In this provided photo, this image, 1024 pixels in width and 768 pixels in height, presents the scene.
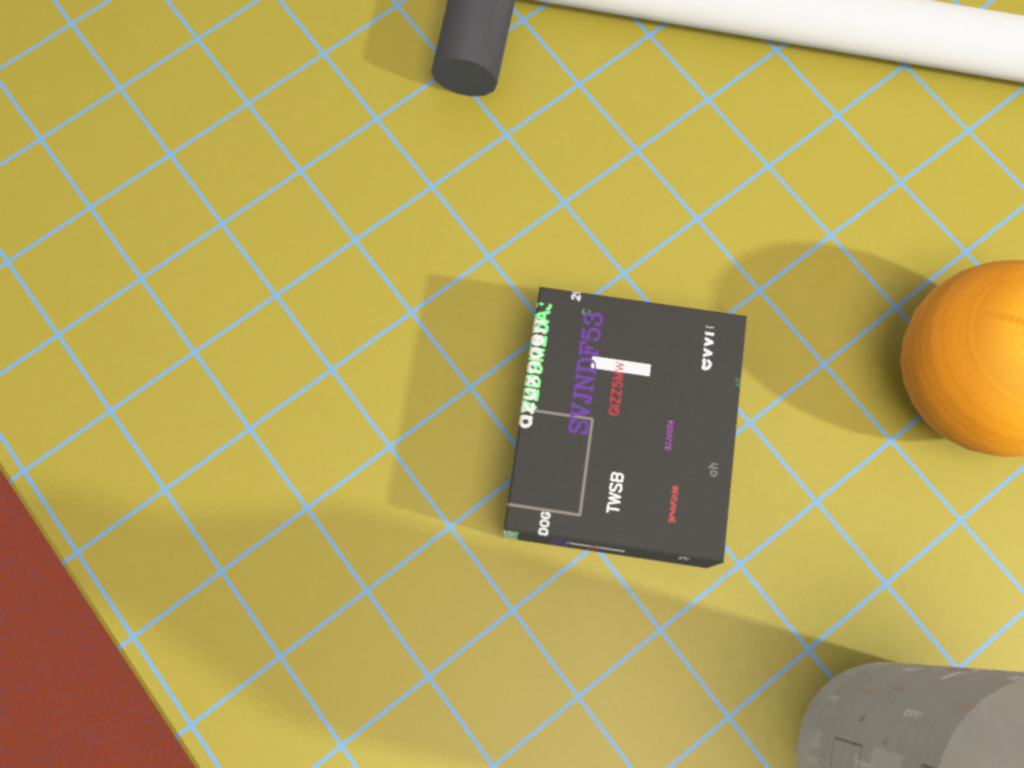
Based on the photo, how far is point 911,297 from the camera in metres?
0.388

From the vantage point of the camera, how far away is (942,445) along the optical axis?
0.374 metres

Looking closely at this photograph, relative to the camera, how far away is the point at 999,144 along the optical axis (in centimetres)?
40.5

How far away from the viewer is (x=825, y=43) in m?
0.400

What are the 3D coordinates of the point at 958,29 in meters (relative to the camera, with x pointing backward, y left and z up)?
(-0.389, -0.175, 0.139)

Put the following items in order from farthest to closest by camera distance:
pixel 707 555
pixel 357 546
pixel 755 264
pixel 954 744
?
1. pixel 755 264
2. pixel 357 546
3. pixel 707 555
4. pixel 954 744

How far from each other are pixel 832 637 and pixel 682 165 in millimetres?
190

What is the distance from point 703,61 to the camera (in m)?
0.413

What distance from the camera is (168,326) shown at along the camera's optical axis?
0.383 metres

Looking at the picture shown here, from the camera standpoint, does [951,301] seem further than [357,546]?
No

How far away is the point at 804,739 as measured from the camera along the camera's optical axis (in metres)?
0.341

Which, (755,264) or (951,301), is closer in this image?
(951,301)

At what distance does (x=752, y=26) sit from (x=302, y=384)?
8.99 inches

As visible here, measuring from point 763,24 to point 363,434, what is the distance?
8.93 inches

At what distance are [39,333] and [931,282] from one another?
1.138 ft

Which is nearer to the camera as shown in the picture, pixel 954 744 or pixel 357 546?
pixel 954 744

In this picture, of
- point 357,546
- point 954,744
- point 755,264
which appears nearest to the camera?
point 954,744

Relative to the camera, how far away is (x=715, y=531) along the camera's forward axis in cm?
33.5

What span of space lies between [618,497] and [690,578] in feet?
0.161

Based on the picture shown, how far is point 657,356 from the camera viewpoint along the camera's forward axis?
350mm

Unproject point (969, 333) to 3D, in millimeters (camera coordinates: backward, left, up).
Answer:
(-326, -150, 17)

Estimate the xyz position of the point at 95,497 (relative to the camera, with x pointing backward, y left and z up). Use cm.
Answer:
(-36.7, 15.4, -4.2)
